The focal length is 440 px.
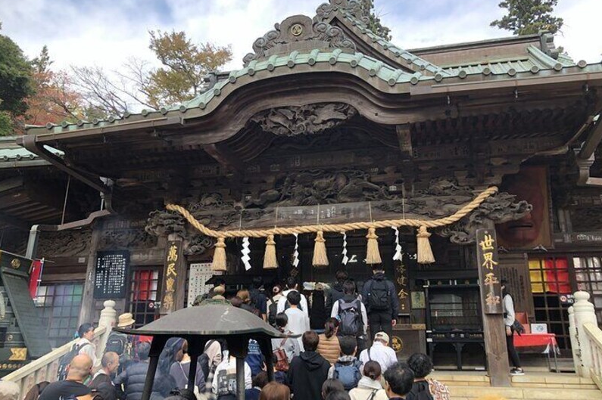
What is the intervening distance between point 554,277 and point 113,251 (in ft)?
36.5

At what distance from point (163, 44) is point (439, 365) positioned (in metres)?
21.9

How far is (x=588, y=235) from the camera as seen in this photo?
9.92 meters

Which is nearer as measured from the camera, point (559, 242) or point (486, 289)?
point (486, 289)

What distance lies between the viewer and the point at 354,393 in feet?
15.3

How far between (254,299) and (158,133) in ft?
12.4

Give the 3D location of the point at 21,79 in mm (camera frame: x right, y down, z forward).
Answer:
(-11612, -5036, 18594)

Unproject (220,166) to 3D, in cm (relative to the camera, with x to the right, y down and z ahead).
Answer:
(-176, -73, 976)

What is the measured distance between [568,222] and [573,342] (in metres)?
3.20

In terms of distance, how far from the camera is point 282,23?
8.89m

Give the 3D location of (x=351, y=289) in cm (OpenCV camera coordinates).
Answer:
(87, 154, 763)

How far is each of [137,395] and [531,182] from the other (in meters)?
8.60

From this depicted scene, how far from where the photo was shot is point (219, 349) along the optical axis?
6.44 meters

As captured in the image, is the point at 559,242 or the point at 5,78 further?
the point at 5,78

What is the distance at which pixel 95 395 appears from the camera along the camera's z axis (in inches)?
157

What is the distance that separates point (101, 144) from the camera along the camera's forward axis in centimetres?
883

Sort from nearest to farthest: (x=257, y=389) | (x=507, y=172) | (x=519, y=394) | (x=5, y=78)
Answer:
(x=257, y=389) → (x=519, y=394) → (x=507, y=172) → (x=5, y=78)

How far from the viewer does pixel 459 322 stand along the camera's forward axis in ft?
32.5

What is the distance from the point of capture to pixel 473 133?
320 inches

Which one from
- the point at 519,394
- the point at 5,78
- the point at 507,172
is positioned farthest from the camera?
the point at 5,78

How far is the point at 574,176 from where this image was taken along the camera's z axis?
9.63 metres

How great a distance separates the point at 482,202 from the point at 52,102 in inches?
929

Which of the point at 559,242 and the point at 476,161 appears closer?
the point at 476,161
